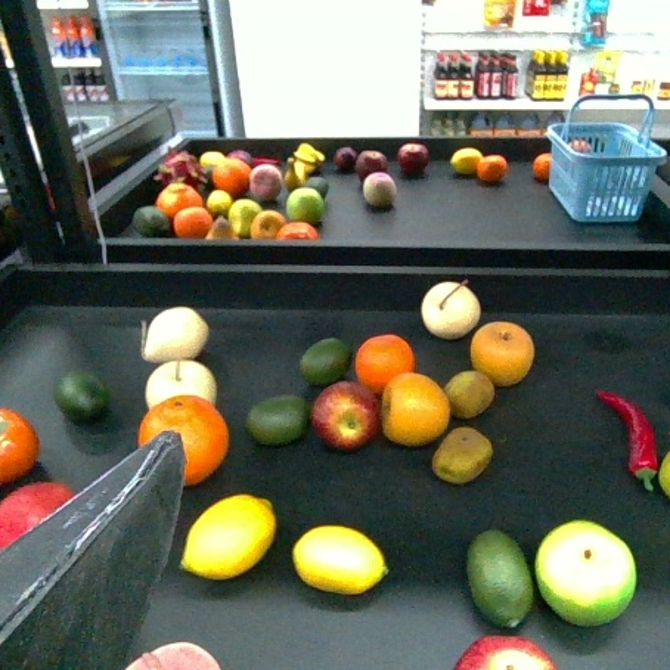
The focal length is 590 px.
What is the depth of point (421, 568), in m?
0.563
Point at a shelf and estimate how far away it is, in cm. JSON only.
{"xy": [561, 406], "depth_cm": 76.1}
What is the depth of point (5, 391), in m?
0.808
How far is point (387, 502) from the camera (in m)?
0.630
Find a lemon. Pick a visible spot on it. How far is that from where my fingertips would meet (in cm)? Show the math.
Where the fingertips would meet: pixel (430, 454), depth ≈ 10.0 cm
Lemon: pixel (341, 560), depth ≈ 52.4 cm
Forward = object depth - fingertip depth = 52.4 - 10.0 = 42.4 cm
Right of the fingertips ≈ -4.6 cm
Down from the fingertips ≈ 19.0 cm
Distance = √(forward² + right² + down²) = √(42.4² + (-4.6)² + 19.0²) = 46.7 cm
